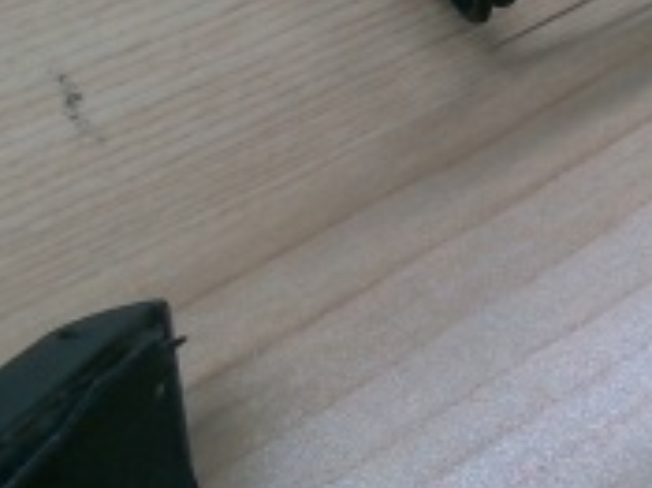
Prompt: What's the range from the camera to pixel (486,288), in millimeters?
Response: 110 mm

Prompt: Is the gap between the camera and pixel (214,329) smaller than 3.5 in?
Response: no

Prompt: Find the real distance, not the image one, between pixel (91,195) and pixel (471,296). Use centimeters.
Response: 5.9 cm

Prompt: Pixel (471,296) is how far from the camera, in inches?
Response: 4.3 in

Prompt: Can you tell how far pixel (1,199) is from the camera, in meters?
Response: 0.133 m

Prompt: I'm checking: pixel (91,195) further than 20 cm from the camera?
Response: no

